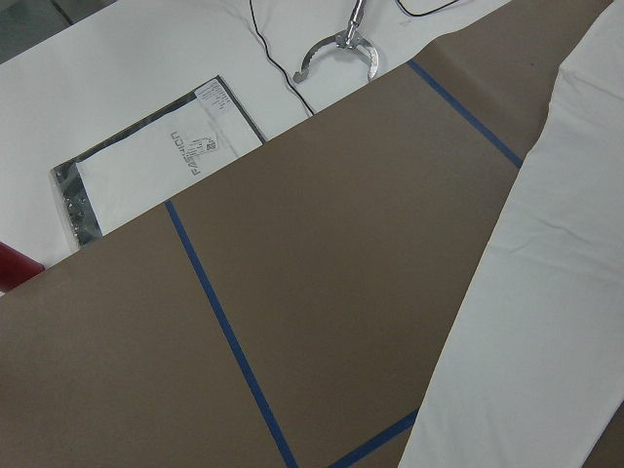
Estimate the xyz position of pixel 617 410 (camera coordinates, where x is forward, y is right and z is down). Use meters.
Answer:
(0.415, 0.281, 0.161)

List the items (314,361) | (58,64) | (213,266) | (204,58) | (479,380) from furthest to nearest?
(58,64), (204,58), (213,266), (314,361), (479,380)

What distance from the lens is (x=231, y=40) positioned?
0.914 meters

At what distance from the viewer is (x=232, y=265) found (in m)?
0.561

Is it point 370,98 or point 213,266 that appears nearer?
point 213,266

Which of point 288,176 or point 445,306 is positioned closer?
point 445,306

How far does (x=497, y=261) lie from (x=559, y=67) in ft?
0.985

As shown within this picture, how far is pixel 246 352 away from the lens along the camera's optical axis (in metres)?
0.508

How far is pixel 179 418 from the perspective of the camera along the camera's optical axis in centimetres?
48.7

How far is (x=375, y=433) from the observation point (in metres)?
0.446

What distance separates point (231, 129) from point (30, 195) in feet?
1.267

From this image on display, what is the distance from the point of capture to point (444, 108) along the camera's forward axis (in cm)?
60.9

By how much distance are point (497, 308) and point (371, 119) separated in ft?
0.985

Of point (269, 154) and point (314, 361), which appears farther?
point (269, 154)

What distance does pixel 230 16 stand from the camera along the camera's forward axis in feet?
3.117

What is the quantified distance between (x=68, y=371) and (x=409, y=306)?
406mm

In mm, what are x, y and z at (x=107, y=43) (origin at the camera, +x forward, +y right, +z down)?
(985, -446, -421)

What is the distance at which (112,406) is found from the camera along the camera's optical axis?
20.00 inches

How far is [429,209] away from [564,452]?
0.281 meters

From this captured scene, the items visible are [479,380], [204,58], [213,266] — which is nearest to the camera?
[479,380]

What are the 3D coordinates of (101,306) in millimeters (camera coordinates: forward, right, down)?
(569, -264, 88)

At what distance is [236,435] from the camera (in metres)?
0.470

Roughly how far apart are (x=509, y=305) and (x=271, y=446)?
0.286 metres
